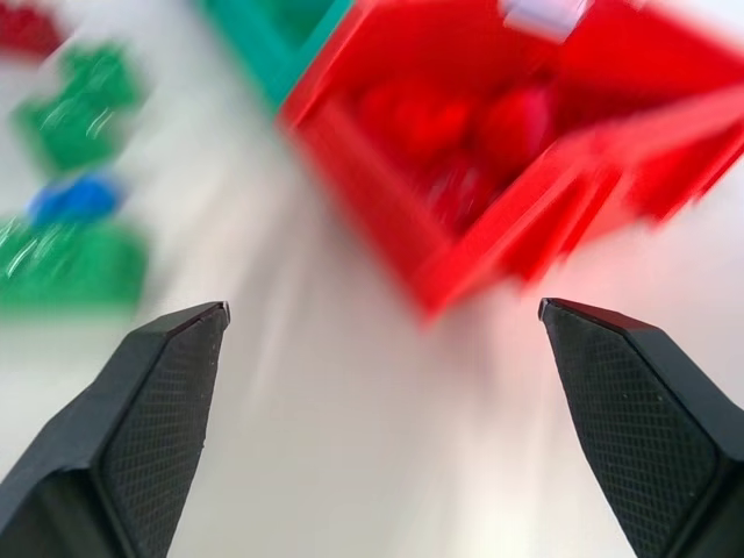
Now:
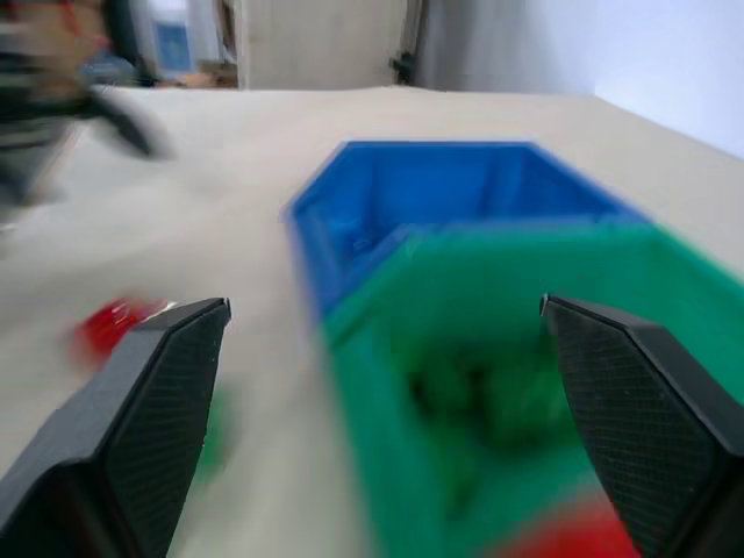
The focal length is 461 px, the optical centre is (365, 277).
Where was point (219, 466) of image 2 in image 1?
[136, 109]
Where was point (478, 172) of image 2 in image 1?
out of view
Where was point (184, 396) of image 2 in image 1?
on the gripper
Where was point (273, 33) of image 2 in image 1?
out of view
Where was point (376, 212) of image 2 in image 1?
out of view
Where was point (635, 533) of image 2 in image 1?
on the gripper
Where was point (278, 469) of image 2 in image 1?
[184, 104]
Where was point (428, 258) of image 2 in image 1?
out of view
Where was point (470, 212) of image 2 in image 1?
out of view
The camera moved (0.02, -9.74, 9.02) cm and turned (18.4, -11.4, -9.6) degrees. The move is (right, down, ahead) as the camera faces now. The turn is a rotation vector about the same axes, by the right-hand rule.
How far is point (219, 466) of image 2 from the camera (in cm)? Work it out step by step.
Match in image 1: (136, 109)
Lens distortion: small
Corrected for the turn = (136, 109) rotated by (-18.4, 11.4, 9.6) degrees = (267, 246)
Disparity in y = 246 − 466 = -220 px
Pixels from centre = 246 − 277 = -31 px
Depth = (focal length × move down − pixels from centre × move ahead) / disparity = (461 × (-9.74) − (-31) × 9.02) / (-220) = (-4490.14 − (-279.62)) / (-220) = -4210.52 / (-220) = 19.1 cm
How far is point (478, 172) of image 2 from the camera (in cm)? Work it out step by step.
Match in image 1: out of view, so can't triangulate
Depth ≈ 32.4 cm
